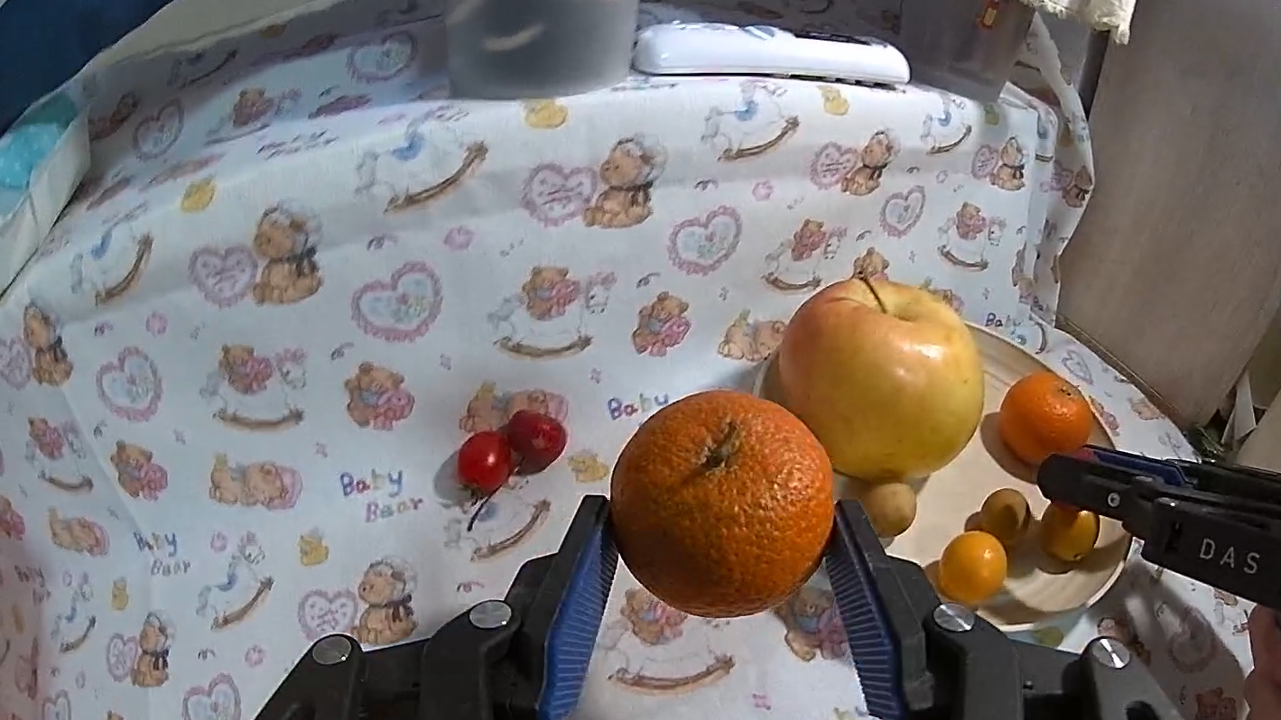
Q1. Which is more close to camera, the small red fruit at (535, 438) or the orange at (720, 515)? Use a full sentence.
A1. Depth-wise, of the small red fruit at (535, 438) and the orange at (720, 515), the nearer is the orange.

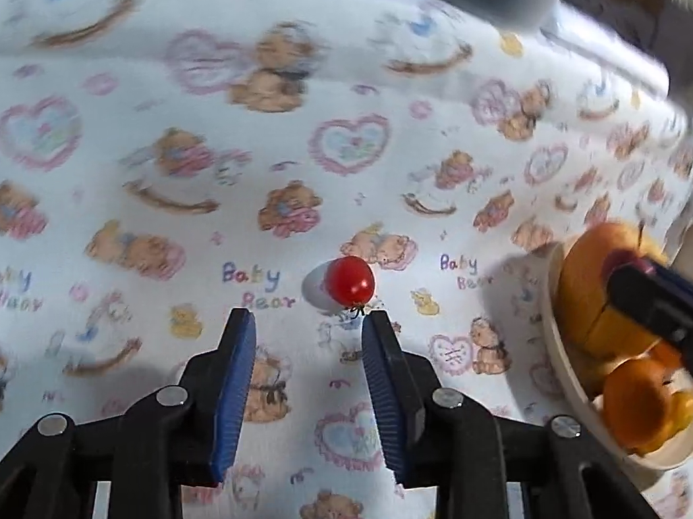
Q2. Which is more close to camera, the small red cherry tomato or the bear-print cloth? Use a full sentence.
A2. Depth-wise, of the small red cherry tomato and the bear-print cloth, the nearer is the bear-print cloth.

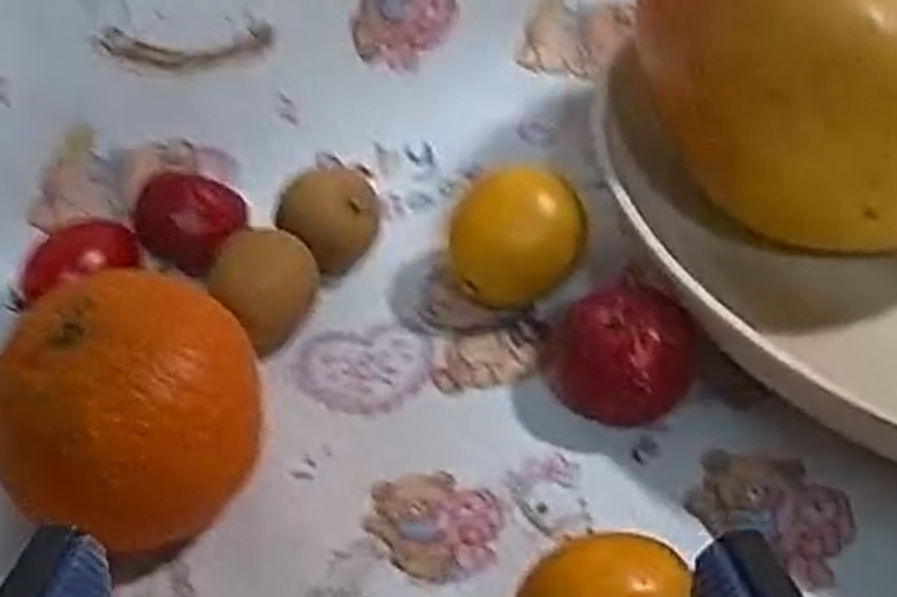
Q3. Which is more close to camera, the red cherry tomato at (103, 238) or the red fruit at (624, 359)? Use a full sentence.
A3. Depth-wise, of the red cherry tomato at (103, 238) and the red fruit at (624, 359), the nearer is the red fruit.

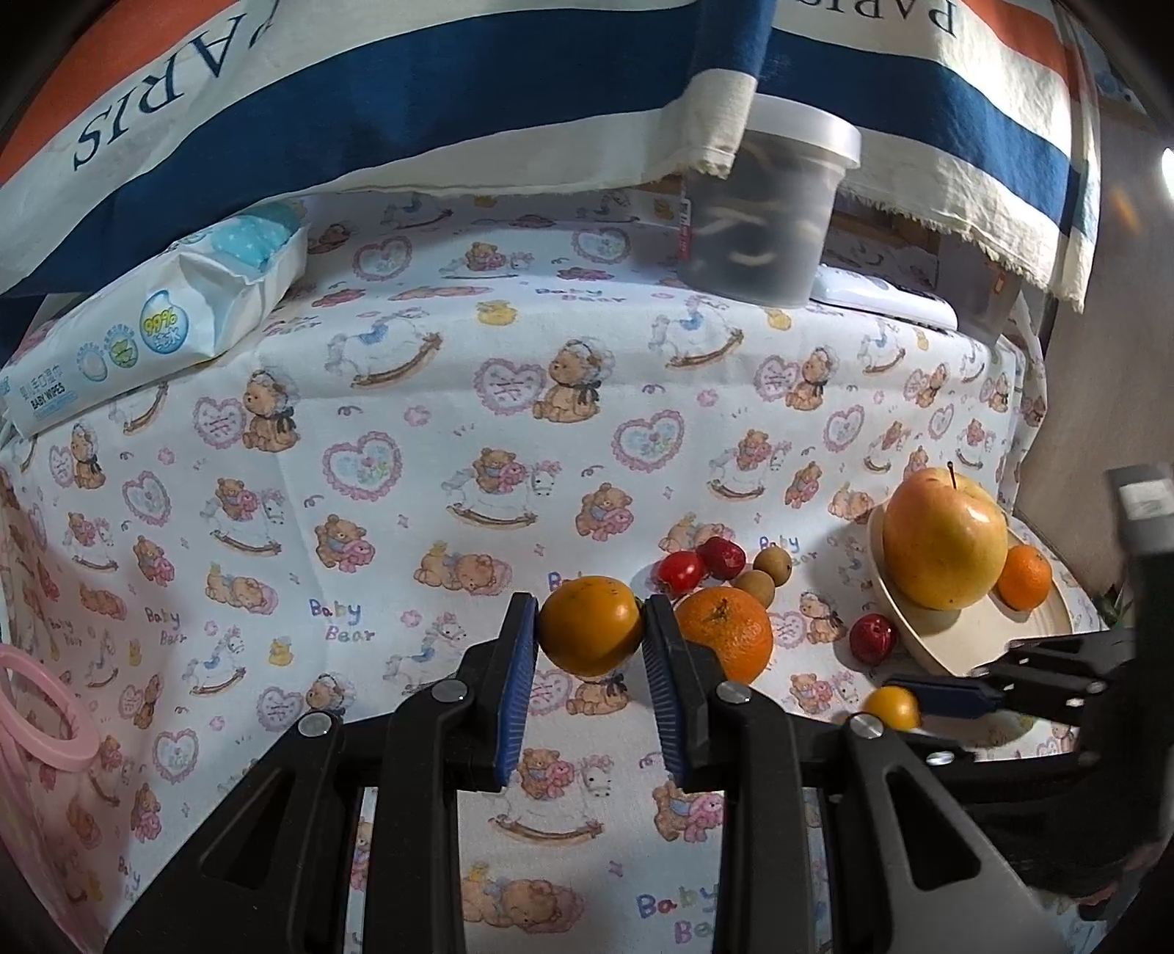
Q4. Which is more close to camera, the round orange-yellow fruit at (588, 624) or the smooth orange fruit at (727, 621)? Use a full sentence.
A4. Depth-wise, of the round orange-yellow fruit at (588, 624) and the smooth orange fruit at (727, 621), the nearer is the round orange-yellow fruit.

